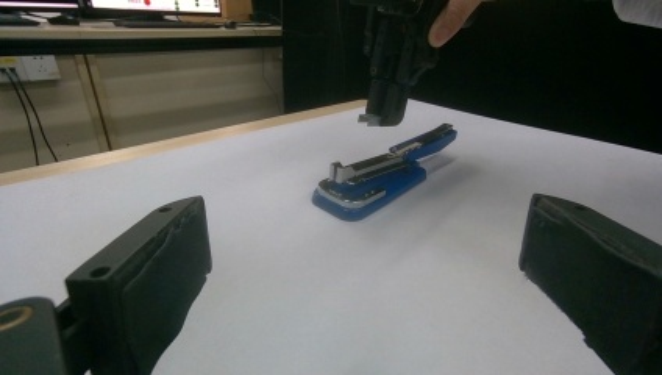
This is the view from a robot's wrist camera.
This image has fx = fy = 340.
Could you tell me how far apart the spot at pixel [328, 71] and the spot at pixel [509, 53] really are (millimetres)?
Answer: 695
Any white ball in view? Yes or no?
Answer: No
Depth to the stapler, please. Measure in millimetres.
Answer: 325
